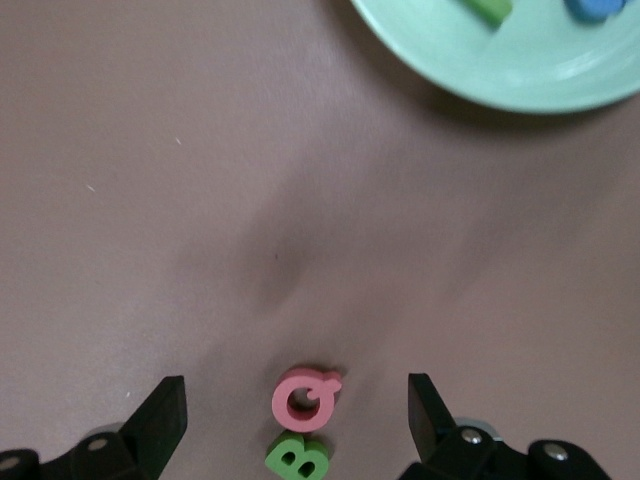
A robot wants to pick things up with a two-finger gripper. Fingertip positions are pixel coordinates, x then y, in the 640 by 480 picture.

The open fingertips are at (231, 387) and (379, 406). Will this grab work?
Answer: Yes

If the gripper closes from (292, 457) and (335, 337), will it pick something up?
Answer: No

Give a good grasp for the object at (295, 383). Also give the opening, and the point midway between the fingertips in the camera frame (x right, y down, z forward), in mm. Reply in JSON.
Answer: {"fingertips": [[254, 395], [359, 398]], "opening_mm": 56, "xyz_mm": [-8, 83, 205]}

